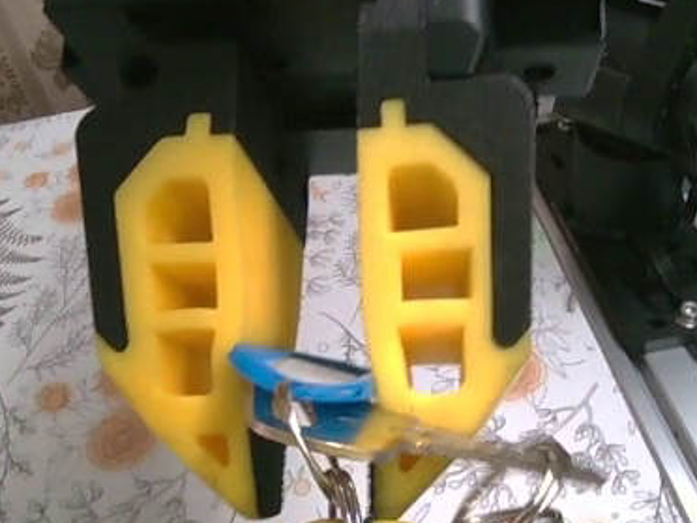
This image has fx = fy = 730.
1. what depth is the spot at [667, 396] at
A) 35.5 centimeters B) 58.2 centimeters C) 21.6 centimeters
A
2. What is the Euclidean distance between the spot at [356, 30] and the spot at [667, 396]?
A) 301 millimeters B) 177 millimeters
A
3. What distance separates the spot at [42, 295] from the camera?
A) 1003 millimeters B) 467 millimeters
B
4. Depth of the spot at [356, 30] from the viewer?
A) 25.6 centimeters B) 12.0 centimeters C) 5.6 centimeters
B
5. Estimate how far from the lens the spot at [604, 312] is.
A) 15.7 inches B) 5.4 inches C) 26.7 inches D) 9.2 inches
A
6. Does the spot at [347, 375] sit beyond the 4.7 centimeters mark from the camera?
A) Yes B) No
A
